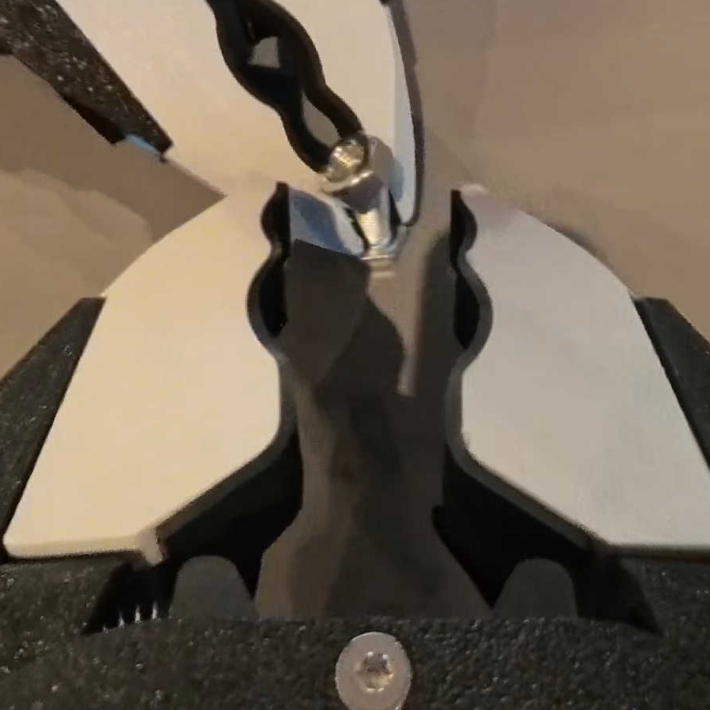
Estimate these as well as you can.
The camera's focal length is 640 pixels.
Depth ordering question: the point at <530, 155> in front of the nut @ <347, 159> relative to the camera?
nope
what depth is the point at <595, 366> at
approximately 8.2cm
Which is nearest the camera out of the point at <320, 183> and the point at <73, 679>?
the point at <73, 679>
